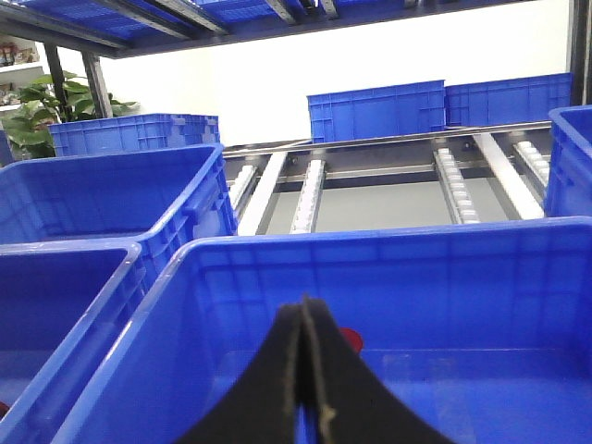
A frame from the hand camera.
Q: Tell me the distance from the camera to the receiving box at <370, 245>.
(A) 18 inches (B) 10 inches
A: A
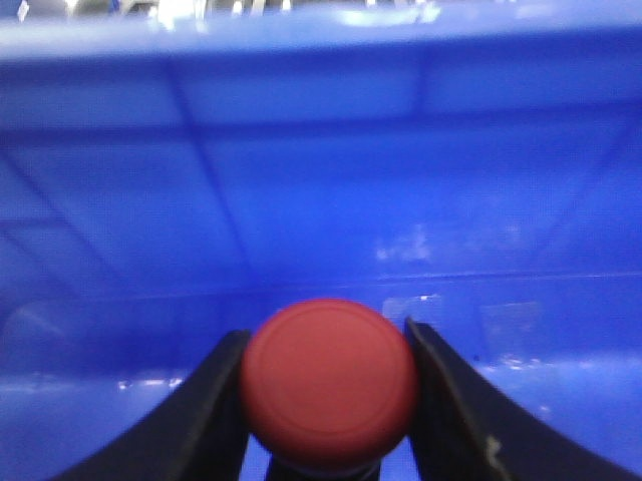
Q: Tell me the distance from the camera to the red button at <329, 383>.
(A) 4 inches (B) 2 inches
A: A
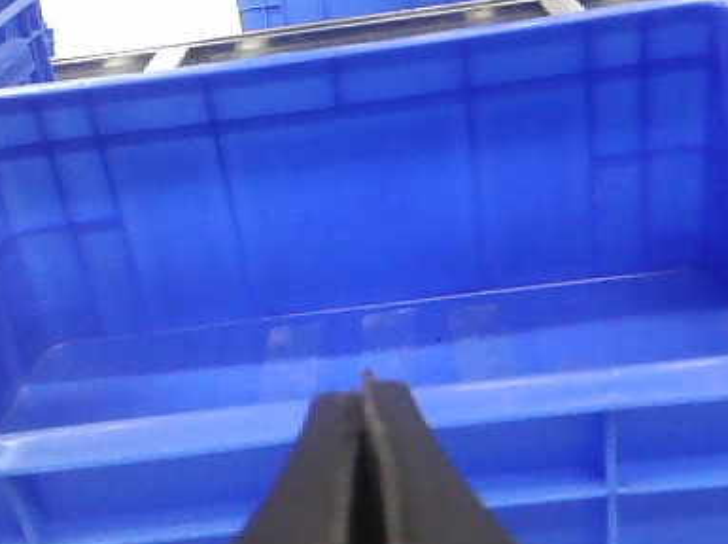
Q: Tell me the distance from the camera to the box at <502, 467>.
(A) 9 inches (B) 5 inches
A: A
